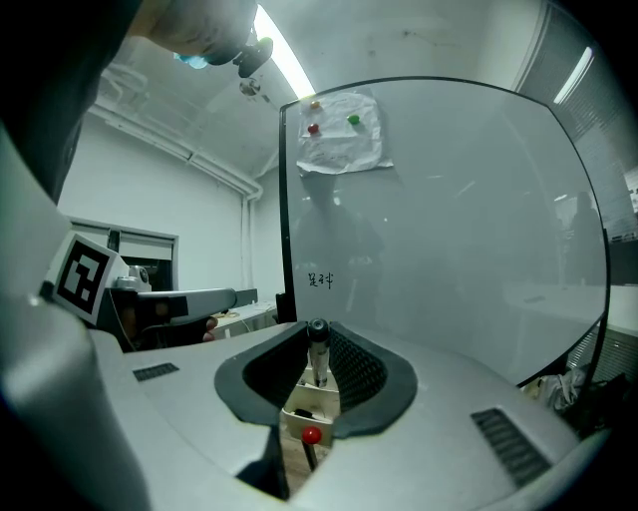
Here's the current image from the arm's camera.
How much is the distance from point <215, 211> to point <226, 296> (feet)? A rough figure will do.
9 feet
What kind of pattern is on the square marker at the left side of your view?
A black and white blocky pattern
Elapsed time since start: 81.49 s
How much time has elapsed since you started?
81.49 s
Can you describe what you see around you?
You are in a white-walled room facing a large whiteboard with a dark frame. A sheet of paper is fixed to its upper left, and there is a little handwriting lower down. Pipes run along the wall on the left, and bright strip lights shine overhead.
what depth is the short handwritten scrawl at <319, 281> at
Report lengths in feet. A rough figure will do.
1 foot
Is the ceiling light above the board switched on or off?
The ceiling light is switched on.
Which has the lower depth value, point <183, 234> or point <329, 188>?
Point <329, 188>
